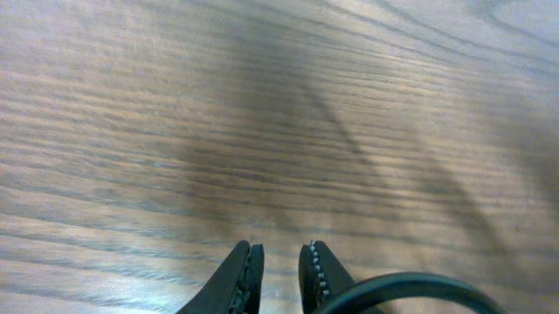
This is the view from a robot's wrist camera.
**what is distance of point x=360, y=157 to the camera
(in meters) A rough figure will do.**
about 0.18 m

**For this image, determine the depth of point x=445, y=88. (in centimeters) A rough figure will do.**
about 21 cm

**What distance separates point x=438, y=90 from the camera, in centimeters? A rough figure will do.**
about 21 cm

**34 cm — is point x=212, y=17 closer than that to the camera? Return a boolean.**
true

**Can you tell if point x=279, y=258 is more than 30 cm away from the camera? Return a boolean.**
false

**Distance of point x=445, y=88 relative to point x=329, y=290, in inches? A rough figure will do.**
about 8 in

